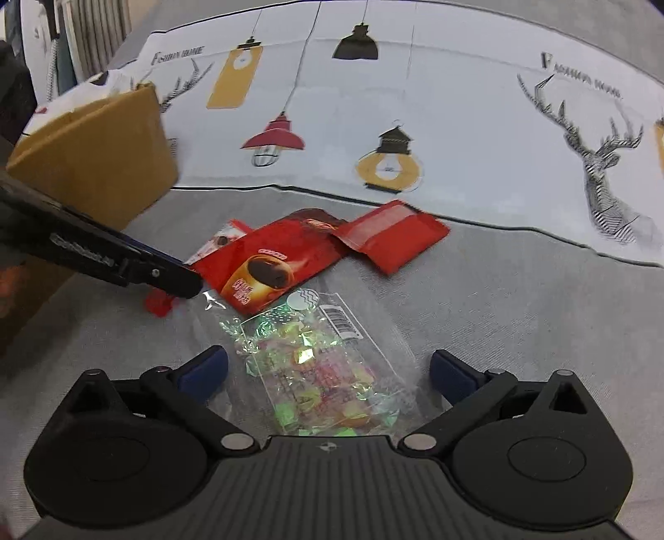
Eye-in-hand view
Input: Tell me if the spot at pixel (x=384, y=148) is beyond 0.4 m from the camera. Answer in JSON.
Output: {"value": false}
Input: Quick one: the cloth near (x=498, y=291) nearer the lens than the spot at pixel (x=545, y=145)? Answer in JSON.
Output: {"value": true}
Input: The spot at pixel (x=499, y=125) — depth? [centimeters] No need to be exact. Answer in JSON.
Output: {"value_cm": 26}
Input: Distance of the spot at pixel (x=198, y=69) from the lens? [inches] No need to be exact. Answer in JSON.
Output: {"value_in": 14}
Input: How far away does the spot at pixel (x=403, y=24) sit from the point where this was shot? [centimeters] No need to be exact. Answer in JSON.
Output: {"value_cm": 28}
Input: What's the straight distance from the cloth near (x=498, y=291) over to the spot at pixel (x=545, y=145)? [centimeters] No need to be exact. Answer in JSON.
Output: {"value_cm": 20}
